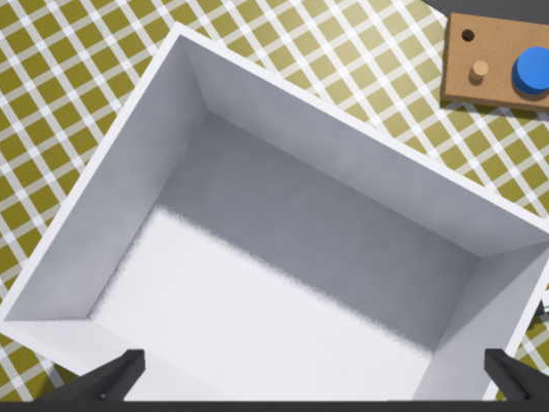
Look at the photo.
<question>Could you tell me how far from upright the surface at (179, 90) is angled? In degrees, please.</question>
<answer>0</answer>
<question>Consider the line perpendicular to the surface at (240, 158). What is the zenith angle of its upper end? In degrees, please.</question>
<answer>0</answer>
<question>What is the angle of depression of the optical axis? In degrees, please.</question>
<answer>79</answer>
